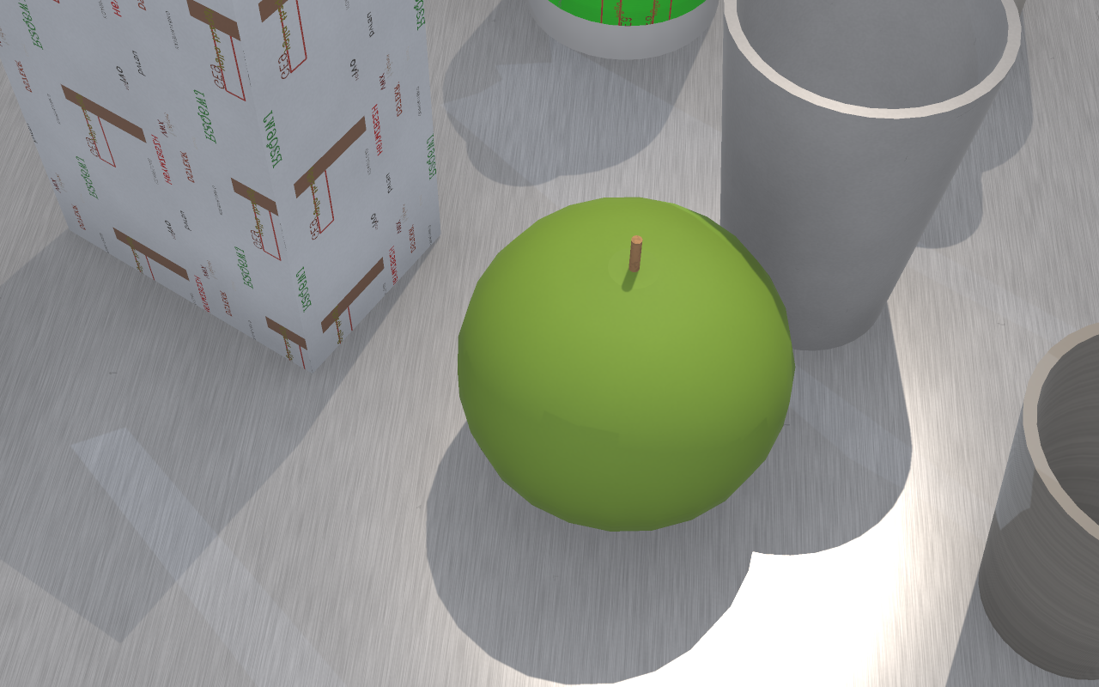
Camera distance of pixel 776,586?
0.37 meters
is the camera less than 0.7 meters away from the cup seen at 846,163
Yes
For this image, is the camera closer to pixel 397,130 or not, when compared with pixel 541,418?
No
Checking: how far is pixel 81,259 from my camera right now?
0.43 meters
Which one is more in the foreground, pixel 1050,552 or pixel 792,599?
Pixel 1050,552
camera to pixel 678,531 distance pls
0.38 meters
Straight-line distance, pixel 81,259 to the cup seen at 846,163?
0.23 meters
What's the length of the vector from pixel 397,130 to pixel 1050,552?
0.19 meters
